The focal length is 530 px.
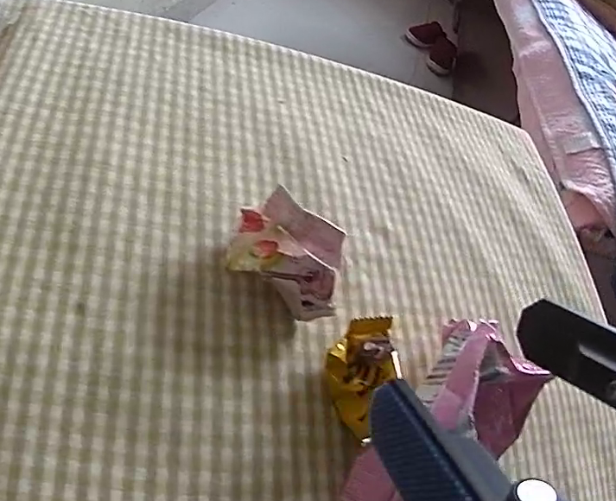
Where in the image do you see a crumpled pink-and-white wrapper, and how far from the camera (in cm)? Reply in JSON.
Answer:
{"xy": [287, 260], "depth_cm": 27.4}

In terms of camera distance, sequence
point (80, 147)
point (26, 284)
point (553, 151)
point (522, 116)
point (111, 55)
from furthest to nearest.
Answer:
point (522, 116) → point (553, 151) → point (111, 55) → point (80, 147) → point (26, 284)

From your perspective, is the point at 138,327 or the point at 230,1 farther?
the point at 230,1

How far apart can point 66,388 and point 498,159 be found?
45.1 cm

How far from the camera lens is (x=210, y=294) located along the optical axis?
283 mm

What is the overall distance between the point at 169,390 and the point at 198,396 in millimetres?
14

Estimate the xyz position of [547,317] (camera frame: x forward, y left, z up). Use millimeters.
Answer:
(139, -69, -18)

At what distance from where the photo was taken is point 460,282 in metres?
0.380

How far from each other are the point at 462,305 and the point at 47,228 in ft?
0.907

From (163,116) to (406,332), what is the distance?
215 millimetres

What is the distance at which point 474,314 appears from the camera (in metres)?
0.367

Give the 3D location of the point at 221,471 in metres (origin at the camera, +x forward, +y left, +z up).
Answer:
(0.233, 0.036, -0.104)

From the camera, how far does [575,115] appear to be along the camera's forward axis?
2.230 ft

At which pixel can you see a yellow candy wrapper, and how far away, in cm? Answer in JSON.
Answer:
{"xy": [365, 377], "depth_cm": 27.6}

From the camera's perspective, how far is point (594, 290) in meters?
0.463

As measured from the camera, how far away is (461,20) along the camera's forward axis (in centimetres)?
187.0

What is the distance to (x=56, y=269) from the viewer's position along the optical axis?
0.250m

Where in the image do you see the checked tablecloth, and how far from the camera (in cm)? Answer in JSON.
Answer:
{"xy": [127, 178], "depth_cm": 30.1}

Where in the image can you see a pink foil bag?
(481, 402)

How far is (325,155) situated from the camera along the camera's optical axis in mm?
391

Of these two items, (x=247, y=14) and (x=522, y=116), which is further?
(x=247, y=14)
